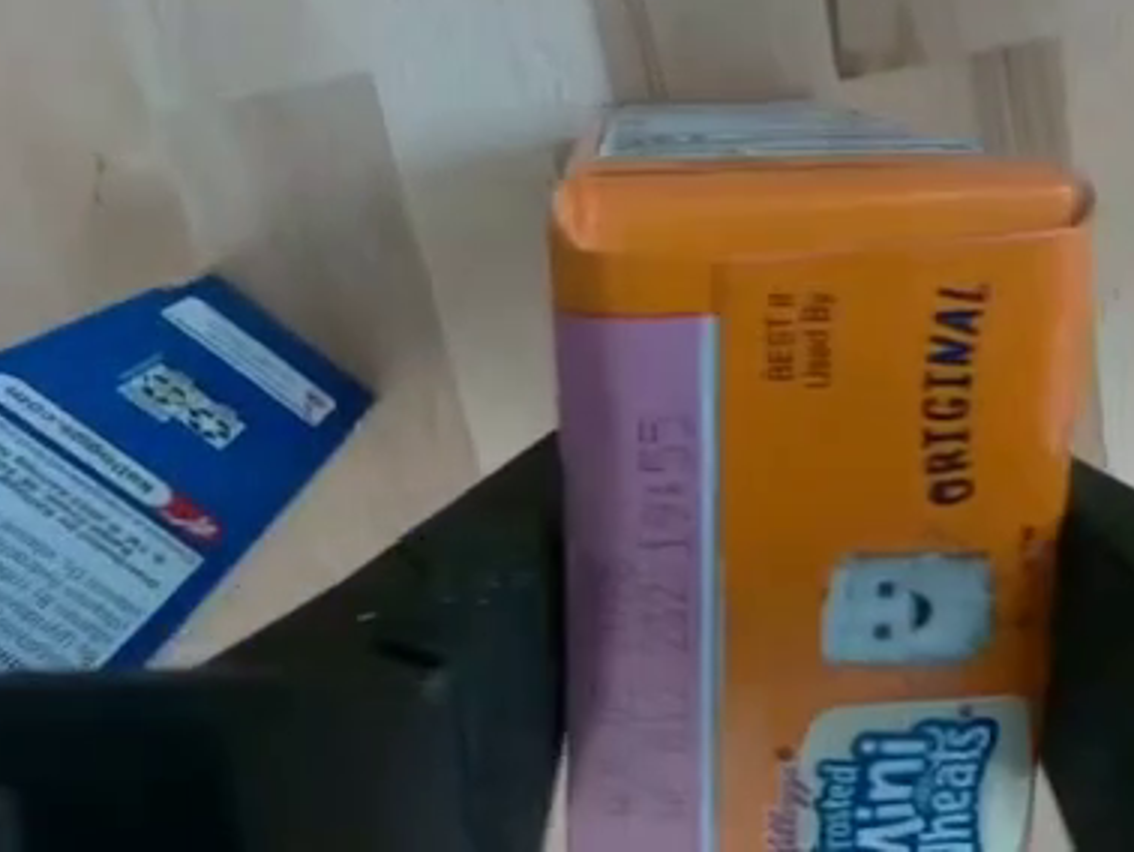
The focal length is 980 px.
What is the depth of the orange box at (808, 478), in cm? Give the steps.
Real span ≈ 4.0 cm
Endpoints: (565, 478), (1066, 478)
Span in the image = 1066 - 565 = 501 px
Depth = focal length × real span / span in the image = 980 × 4.0 / 501 = 7.8 cm
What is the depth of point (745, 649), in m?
0.08
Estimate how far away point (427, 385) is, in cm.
20.0
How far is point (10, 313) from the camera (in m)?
0.19
